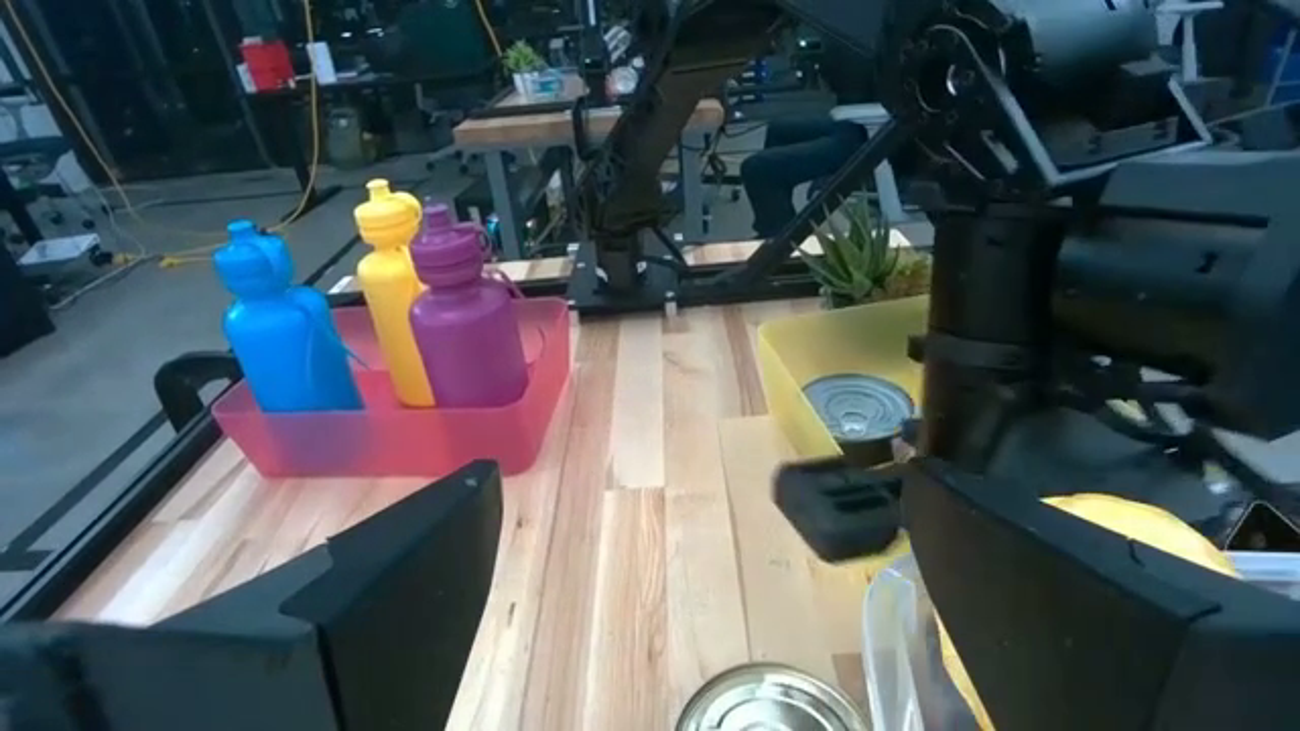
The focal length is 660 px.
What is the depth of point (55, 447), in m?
2.146
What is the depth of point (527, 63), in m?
2.268
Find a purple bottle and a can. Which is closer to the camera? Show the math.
Purple bottle: at (462, 311), depth ≈ 44.7 cm
Can: at (764, 697), depth ≈ 29.3 cm
Depths: 29.3 < 44.7
Answer: can
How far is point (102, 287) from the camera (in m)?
3.413
